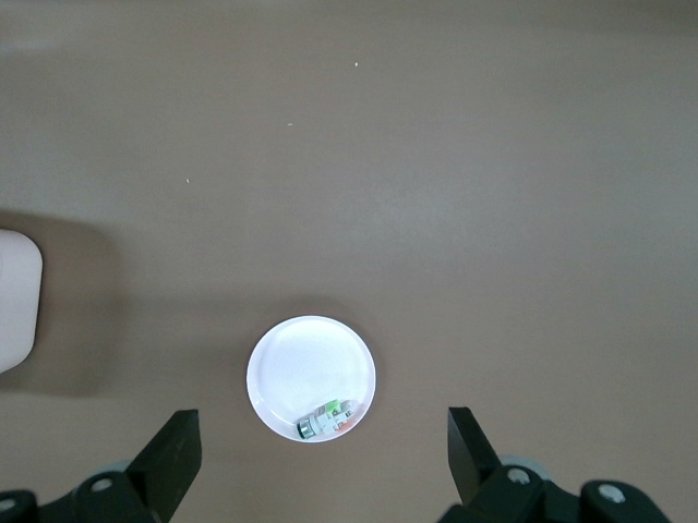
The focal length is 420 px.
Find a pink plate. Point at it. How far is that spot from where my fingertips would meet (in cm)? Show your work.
Where the fingertips would meet: at (323, 416), depth ≈ 16.4 cm
Pink plate: at (307, 364), depth ≈ 61.7 cm
Forward = object depth - fingertip depth = 61.7 - 16.4 = 45.3 cm
Right of the fingertips ≈ -5.4 cm
Down from the fingertips ≈ 8.8 cm
Total distance = √(forward² + right² + down²) = √(45.3² + (-5.4)² + 8.8²) = 46.5 cm
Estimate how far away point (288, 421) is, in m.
0.617
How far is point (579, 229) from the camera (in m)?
0.622
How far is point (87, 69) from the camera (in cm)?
59.6
